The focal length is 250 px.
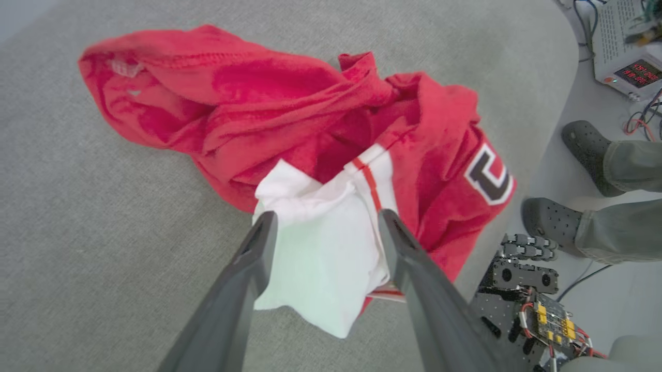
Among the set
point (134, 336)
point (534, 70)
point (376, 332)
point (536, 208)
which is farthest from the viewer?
point (536, 208)

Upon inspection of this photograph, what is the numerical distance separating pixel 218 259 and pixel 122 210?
80mm

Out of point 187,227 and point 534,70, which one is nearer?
point 187,227

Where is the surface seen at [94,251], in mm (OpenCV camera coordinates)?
(-170, 54, 176)

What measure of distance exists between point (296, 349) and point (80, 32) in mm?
330

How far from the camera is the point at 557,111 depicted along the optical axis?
1.117 ft

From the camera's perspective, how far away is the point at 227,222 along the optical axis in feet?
0.654

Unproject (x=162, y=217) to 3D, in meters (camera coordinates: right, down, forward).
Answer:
(-0.127, 0.031, 0.190)

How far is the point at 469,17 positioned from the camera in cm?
32.9

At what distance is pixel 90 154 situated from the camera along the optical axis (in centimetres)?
19.1

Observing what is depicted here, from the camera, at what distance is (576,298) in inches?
25.83

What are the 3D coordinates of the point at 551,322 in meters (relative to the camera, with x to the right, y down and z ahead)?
(0.432, 0.285, 0.469)

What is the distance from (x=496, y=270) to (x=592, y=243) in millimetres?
372

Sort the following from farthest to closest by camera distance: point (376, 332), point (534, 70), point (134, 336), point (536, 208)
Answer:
point (536, 208) > point (534, 70) > point (376, 332) > point (134, 336)

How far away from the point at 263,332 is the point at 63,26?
31.8 cm

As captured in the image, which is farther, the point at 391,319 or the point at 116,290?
the point at 391,319

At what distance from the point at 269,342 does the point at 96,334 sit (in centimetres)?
11.9

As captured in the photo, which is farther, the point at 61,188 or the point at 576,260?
the point at 576,260

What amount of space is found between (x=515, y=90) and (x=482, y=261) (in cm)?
22.6

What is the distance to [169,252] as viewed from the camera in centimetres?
18.6

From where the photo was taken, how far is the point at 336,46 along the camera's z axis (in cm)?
26.4

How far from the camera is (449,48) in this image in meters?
0.304

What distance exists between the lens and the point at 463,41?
314mm
